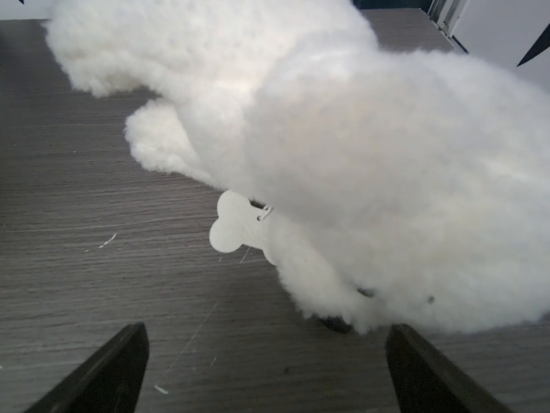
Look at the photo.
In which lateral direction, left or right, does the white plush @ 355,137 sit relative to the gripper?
The white plush @ 355,137? right.
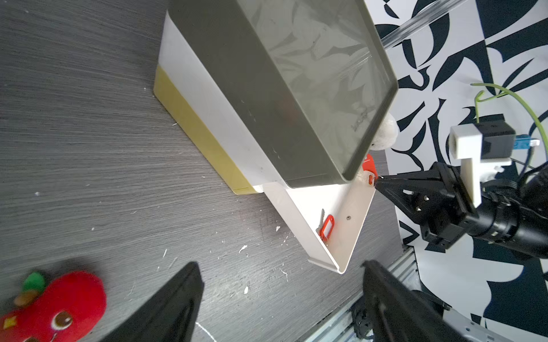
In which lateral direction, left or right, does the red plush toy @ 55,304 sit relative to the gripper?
The red plush toy @ 55,304? left.
